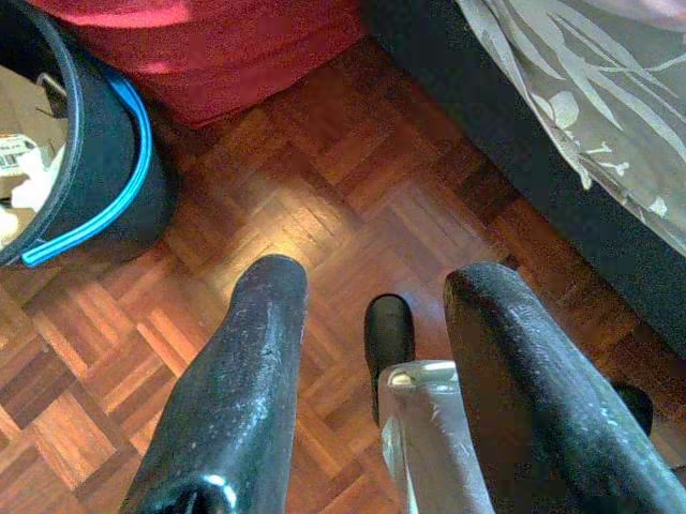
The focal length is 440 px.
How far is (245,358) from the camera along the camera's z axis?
63mm

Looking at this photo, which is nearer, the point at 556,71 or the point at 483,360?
the point at 483,360

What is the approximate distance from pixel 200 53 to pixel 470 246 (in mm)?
442

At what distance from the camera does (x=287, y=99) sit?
0.67 m

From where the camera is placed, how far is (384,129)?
0.66 meters

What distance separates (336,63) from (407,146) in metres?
0.17

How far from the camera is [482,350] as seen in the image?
0.263 feet

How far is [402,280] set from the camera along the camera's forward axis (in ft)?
2.13

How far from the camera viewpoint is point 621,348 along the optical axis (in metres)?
0.62

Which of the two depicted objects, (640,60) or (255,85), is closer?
(640,60)

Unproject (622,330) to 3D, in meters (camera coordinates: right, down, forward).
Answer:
(0.411, 0.107, 0.619)

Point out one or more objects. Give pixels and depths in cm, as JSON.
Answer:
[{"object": "parquet floor", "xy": [323, 193], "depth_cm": 66.2}]

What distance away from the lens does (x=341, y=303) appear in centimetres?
65.4

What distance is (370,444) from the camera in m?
0.64

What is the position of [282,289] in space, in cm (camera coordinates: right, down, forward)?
(-1.1, 0.6, 8.3)

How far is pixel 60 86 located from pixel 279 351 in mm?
530

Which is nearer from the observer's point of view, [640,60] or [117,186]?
[640,60]

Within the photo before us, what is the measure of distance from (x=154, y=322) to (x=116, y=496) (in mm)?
275
